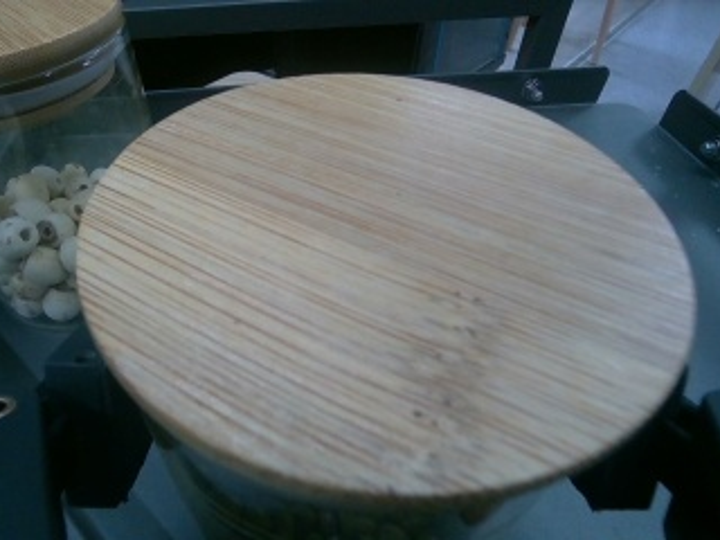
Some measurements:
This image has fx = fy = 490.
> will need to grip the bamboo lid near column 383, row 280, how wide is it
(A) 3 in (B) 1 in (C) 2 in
A
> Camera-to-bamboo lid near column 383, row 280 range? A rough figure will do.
3 in
